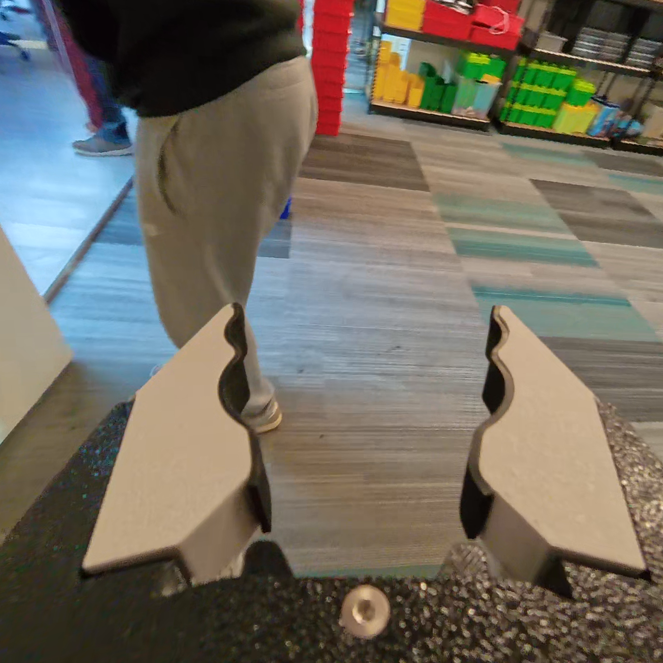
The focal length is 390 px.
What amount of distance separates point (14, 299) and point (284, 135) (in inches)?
37.08

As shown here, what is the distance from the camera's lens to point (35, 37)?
382.0 centimetres

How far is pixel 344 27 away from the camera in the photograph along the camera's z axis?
2729mm

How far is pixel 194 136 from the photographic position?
2.068 ft

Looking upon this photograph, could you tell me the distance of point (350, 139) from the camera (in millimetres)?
3191

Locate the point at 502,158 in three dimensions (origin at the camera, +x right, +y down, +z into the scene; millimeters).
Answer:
(1508, -1495, 3301)

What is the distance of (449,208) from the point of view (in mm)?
2525

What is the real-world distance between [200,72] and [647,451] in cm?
67.8

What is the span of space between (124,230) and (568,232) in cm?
260.3

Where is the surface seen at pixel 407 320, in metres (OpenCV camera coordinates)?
(0.349, -0.044, 1.709)

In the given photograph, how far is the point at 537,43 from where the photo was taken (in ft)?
10.730

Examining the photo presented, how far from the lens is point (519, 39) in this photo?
137.95 inches

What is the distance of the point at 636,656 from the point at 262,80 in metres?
0.710

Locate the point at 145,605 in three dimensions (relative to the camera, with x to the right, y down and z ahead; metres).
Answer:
(-0.025, 0.038, 0.055)

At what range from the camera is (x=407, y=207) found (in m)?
2.459

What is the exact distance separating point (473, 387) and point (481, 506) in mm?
1513

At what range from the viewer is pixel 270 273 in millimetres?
1860

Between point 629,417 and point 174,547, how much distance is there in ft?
6.058
